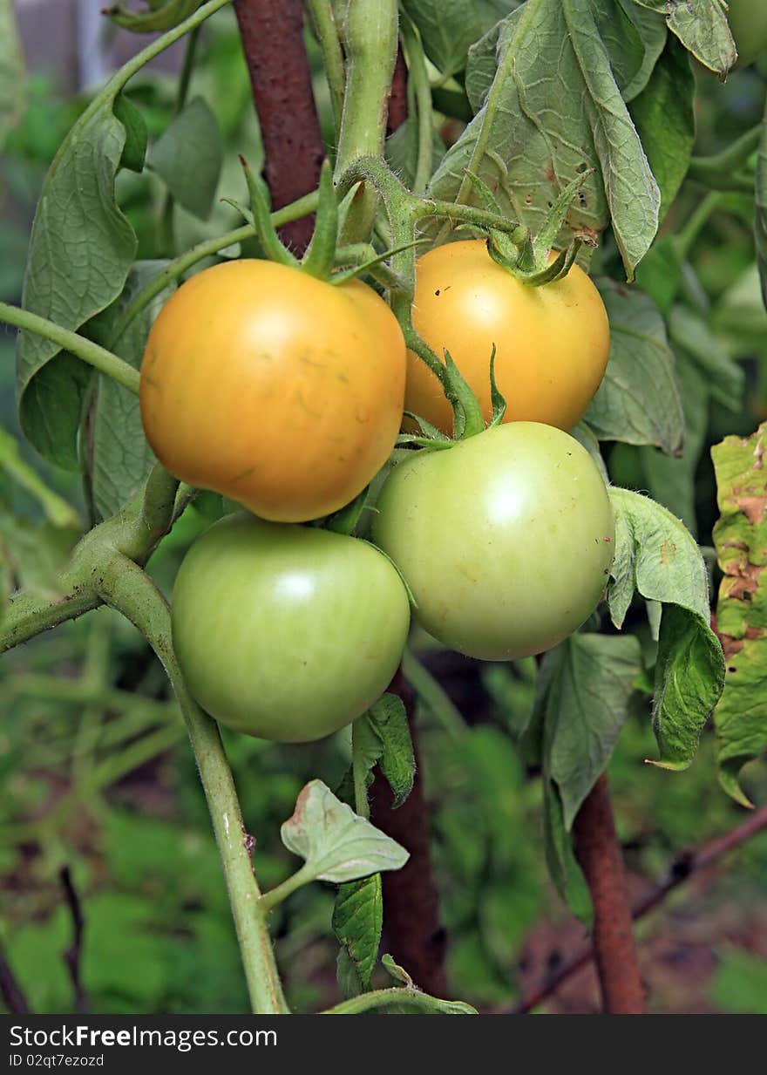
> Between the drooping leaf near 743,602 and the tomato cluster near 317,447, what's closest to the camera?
The tomato cluster
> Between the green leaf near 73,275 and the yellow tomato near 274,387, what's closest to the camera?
The yellow tomato
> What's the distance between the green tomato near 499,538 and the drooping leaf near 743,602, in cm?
12.2cm
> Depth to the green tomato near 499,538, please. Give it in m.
0.448m
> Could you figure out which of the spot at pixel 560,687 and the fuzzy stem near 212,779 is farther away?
The spot at pixel 560,687
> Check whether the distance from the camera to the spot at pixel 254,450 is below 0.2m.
No
